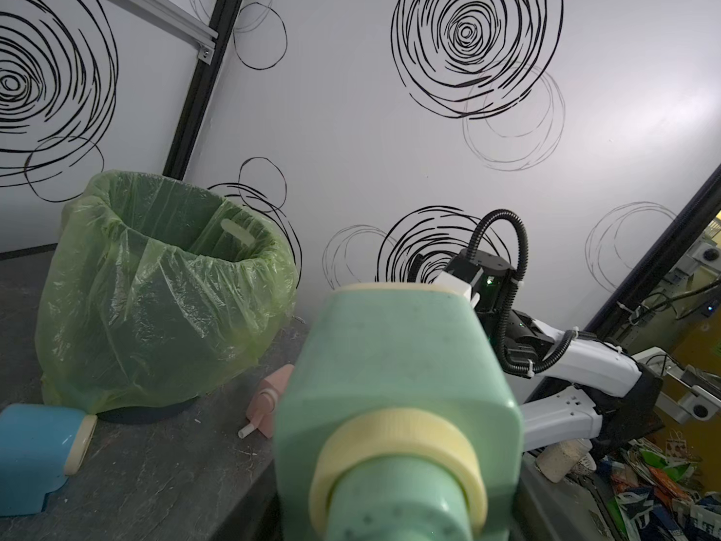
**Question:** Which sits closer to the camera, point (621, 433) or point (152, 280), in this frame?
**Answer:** point (152, 280)

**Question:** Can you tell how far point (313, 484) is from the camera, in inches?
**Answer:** 2.6

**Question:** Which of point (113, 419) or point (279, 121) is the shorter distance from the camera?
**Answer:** point (113, 419)

